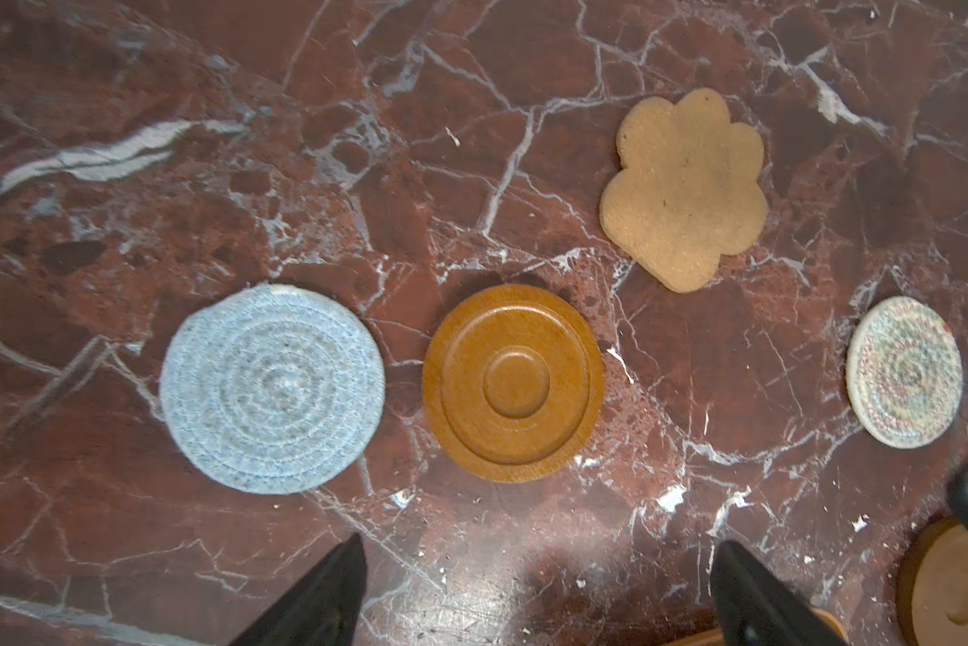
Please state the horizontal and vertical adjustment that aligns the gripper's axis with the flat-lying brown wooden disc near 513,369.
Left: 0.012m / down: 0.043m

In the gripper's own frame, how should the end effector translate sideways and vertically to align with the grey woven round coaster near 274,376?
Left: 0.140m / down: 0.032m

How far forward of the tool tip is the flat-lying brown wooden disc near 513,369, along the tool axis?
0.151m

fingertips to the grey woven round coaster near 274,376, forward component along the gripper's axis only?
0.127m

